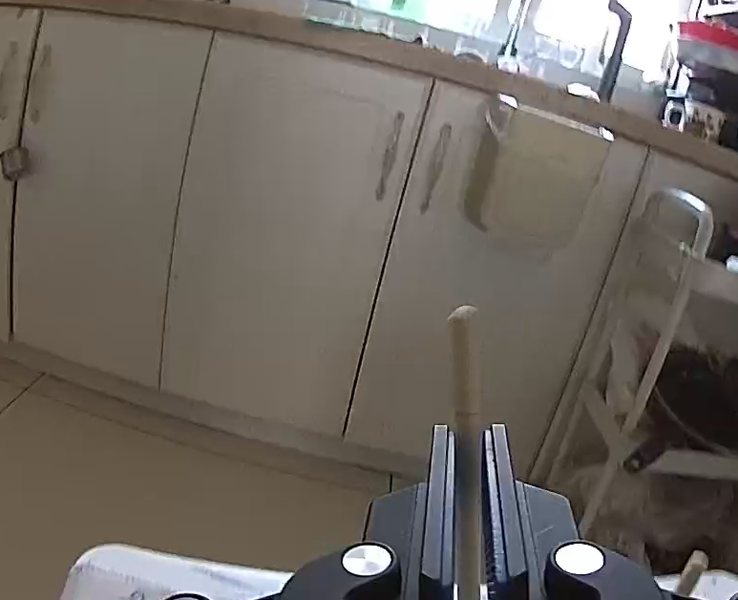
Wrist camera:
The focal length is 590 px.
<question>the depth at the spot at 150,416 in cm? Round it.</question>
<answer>112</answer>
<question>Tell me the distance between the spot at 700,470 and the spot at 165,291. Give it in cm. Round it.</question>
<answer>94</answer>
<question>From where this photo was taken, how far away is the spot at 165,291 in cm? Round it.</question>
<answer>103</answer>
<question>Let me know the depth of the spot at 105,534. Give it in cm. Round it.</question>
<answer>81</answer>
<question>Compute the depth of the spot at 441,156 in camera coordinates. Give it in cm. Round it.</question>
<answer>90</answer>
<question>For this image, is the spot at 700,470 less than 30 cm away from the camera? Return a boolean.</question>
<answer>false</answer>
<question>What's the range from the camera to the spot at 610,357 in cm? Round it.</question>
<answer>94</answer>
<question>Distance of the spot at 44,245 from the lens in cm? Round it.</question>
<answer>101</answer>
